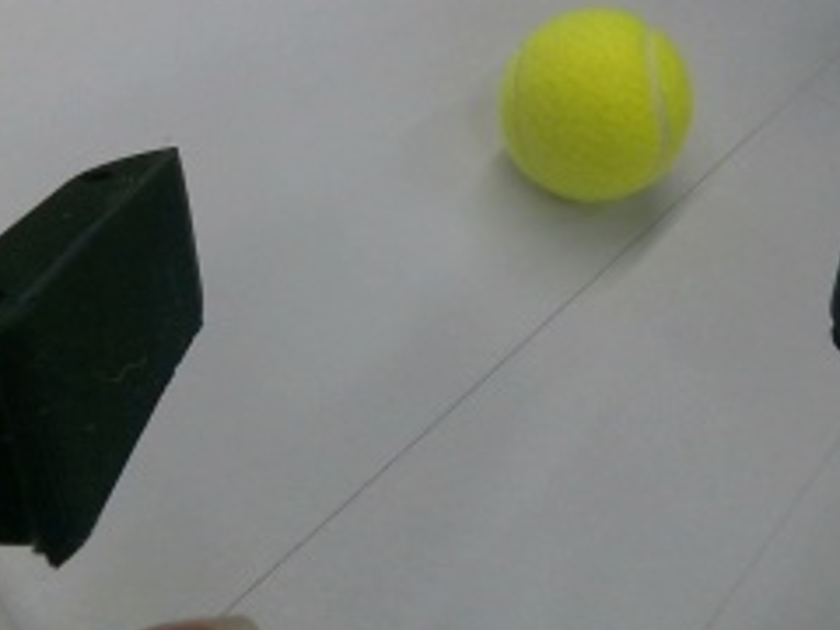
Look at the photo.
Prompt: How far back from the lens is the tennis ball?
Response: 24.0 centimeters

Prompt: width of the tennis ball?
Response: 6.3 centimeters

